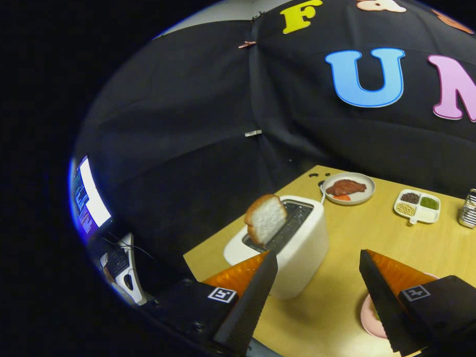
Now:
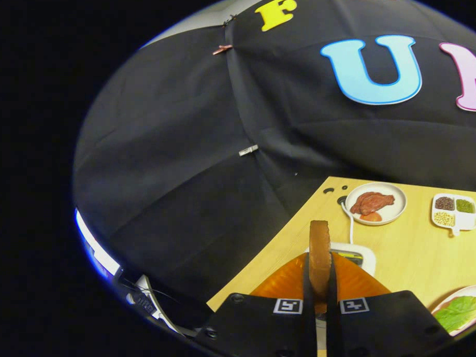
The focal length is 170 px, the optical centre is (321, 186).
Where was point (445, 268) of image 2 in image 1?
[395, 247]
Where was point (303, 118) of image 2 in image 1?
[303, 113]
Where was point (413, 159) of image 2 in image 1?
[390, 157]
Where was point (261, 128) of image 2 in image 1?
[267, 116]
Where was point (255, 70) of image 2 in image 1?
[271, 66]
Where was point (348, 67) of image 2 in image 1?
[344, 74]
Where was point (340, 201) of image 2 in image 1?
[320, 184]
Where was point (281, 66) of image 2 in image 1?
[293, 66]
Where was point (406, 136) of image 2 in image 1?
[385, 136]
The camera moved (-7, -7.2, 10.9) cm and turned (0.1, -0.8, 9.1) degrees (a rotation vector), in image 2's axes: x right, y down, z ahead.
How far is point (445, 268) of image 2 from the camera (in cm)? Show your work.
Same point in image 1: (395, 247)
Lens distortion: too large to triangulate
Depth ≈ 27.6 cm
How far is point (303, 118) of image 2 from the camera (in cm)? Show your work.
Same point in image 1: (303, 113)
Lens distortion: too large to triangulate
Depth ≈ 68.6 cm
